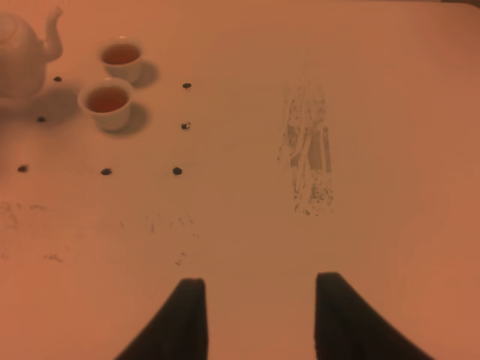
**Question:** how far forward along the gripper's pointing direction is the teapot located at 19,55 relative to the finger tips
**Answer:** 0.370 metres

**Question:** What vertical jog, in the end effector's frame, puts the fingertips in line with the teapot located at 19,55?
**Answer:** 0.013 metres up

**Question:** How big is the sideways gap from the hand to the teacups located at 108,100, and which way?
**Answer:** 0.138 metres left

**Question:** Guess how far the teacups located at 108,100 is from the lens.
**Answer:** 0.508 metres

